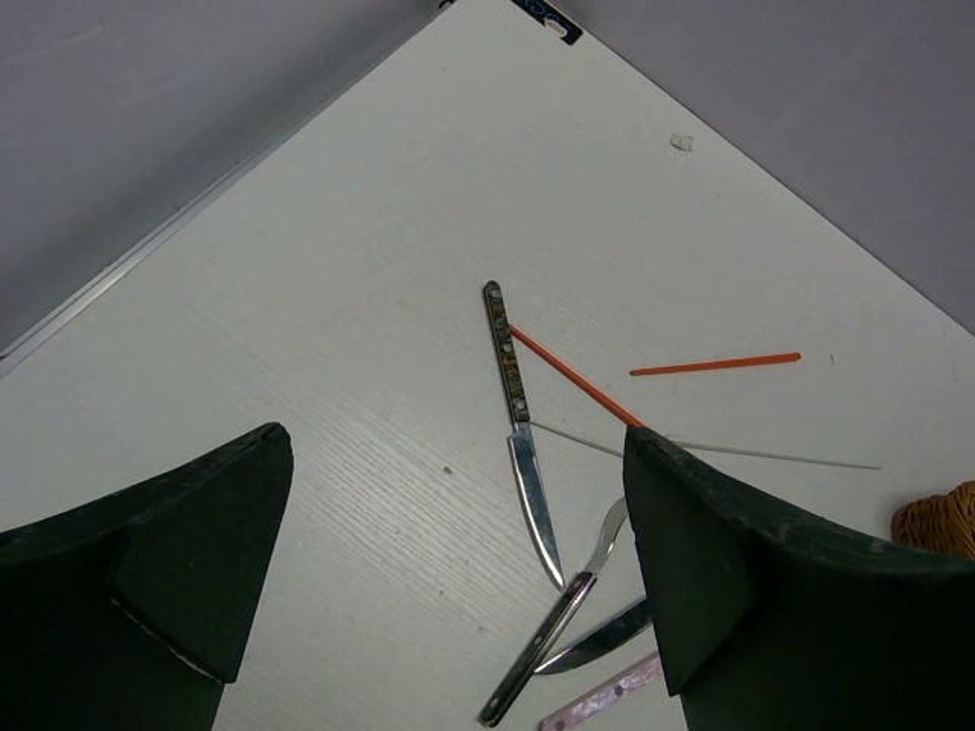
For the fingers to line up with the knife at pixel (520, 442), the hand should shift 4 centimeters right.
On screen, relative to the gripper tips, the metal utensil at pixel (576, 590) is lower.
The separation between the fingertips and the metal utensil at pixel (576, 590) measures 30 centimeters.
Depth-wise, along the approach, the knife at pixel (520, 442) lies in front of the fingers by 16 centimeters.
